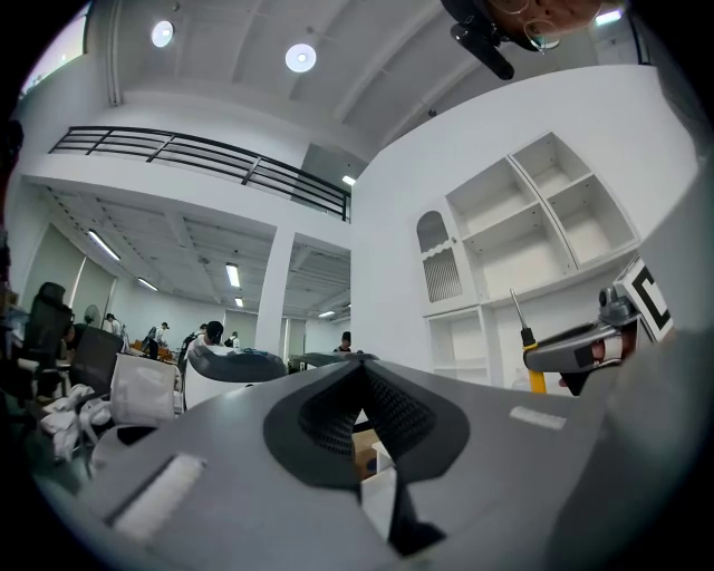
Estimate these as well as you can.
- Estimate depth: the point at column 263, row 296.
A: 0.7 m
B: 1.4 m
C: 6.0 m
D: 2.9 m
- B
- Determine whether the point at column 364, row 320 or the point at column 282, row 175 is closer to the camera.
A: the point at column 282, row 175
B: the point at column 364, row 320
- B
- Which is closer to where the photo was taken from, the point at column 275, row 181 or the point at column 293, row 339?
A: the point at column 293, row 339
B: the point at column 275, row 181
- B
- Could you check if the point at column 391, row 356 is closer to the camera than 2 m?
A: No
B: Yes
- B
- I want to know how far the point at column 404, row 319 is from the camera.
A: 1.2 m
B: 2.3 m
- A
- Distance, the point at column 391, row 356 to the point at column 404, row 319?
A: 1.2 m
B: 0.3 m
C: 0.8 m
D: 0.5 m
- B
